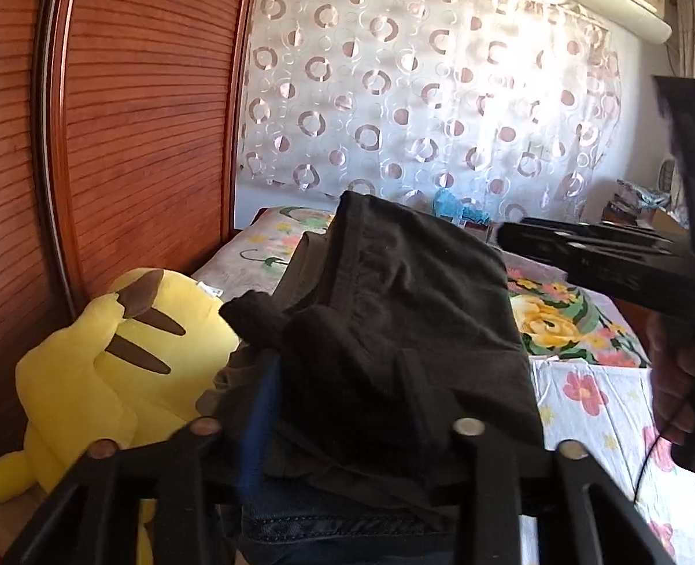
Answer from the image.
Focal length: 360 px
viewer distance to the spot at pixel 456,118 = 163.6 cm
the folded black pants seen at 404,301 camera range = 19.0 cm
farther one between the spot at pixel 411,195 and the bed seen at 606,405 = the spot at pixel 411,195
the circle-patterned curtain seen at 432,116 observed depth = 164.7 cm
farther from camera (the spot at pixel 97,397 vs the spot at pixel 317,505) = the spot at pixel 97,397
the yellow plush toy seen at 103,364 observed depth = 30.2 cm
